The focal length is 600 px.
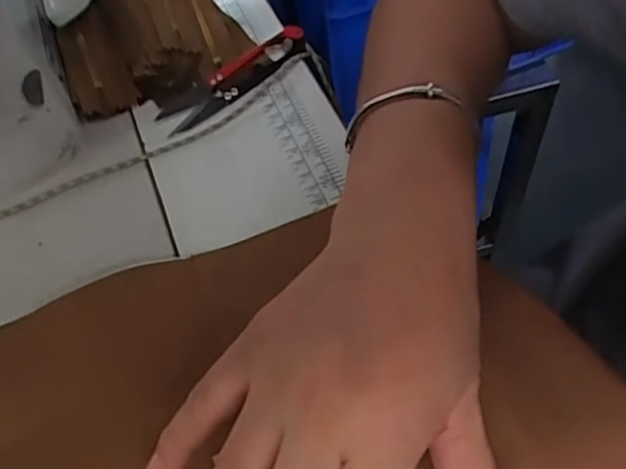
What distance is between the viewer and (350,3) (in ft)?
1.823

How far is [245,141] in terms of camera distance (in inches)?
13.70

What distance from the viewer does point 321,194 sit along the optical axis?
32.0 cm

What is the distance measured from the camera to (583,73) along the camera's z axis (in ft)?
2.379

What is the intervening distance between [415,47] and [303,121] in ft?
0.246

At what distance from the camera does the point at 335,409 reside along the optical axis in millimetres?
190

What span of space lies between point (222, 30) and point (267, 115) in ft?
0.280

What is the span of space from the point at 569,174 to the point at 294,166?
0.625m

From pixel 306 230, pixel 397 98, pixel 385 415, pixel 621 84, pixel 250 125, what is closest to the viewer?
pixel 385 415

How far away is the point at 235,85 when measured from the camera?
0.364 m

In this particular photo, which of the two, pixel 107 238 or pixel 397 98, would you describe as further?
pixel 107 238

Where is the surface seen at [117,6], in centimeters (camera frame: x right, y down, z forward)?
(-12.7, -14.8, 39.1)

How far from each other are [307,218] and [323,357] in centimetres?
11.9

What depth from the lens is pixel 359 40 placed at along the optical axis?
0.593 meters

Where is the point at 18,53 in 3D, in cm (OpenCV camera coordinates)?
(-14.6, -9.0, 29.9)

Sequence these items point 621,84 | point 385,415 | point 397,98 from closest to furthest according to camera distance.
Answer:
1. point 385,415
2. point 397,98
3. point 621,84

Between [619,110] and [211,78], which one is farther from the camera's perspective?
[619,110]

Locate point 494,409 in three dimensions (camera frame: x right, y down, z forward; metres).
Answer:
(0.073, 0.070, 0.242)

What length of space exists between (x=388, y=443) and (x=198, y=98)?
24.9 centimetres

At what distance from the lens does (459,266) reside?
0.226 metres

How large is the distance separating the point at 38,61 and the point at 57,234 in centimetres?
9.1

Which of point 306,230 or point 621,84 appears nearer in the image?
point 306,230

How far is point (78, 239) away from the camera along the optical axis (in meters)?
0.320
